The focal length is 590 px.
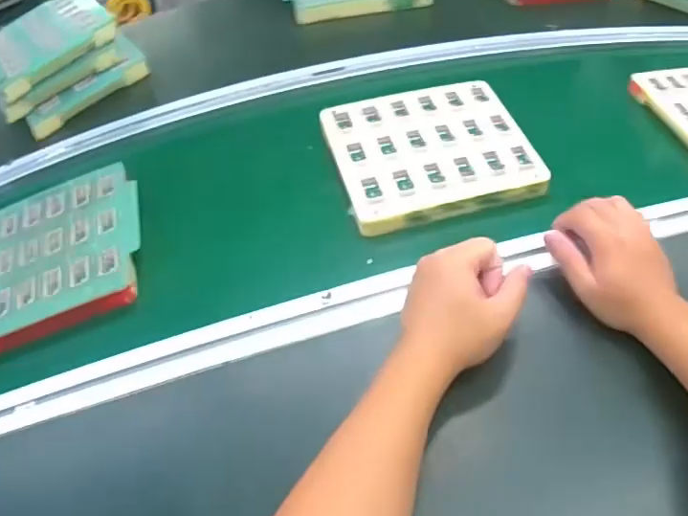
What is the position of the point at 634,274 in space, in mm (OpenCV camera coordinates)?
(228, 10, 422)

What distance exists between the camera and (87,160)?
64.2 cm

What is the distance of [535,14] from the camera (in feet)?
2.619

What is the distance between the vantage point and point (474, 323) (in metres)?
0.402

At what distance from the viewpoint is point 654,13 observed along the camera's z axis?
0.821 meters

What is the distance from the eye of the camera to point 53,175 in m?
0.622

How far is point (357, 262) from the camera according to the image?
22.10 inches

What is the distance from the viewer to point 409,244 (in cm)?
57.5

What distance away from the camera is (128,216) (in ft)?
1.872

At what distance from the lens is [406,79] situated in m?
0.731
